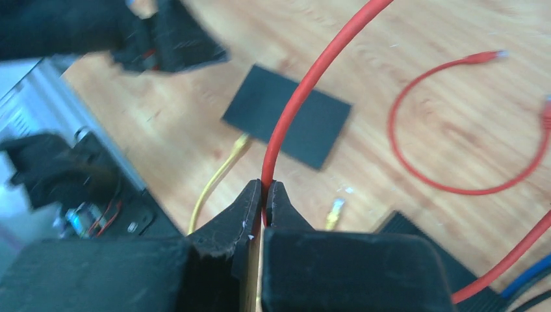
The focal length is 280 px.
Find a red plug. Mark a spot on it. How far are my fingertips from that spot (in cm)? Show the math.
Where the fingertips would meet: pixel (261, 188), depth ≈ 14.9 cm
Red plug: pixel (485, 56), depth ≈ 36.3 cm
Ahead = object depth − fingertip depth = 36.3 − 14.9 = 21.4 cm
Right of the fingertips ≈ 28.6 cm
Down from the fingertips ≈ -14.6 cm
Total distance = √(ahead² + right² + down²) = √(21.4² + 28.6² + (-14.6)²) = 38.6 cm
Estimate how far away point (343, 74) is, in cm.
40.7
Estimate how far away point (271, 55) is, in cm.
43.8
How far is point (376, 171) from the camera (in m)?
0.37
